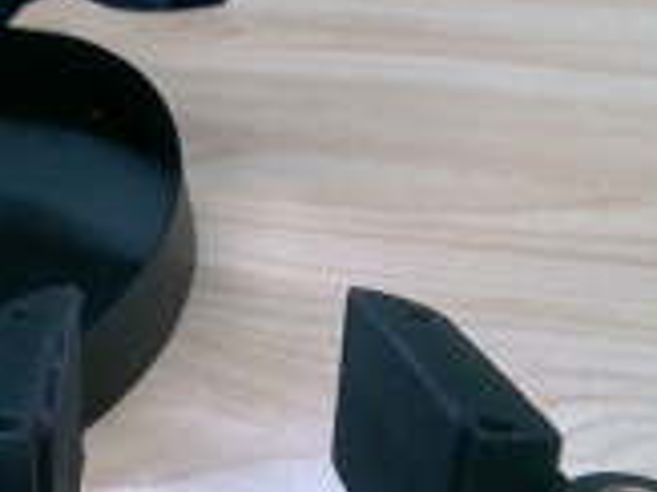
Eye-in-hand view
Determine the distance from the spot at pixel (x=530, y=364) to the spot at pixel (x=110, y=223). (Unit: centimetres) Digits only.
12.1
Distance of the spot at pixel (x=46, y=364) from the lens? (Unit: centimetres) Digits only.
8.2
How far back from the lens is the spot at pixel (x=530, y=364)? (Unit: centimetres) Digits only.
22.1
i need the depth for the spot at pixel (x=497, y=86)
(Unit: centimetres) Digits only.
29.3
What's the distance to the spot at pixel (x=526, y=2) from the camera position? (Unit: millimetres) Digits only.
324
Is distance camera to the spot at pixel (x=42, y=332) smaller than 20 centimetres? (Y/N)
Y
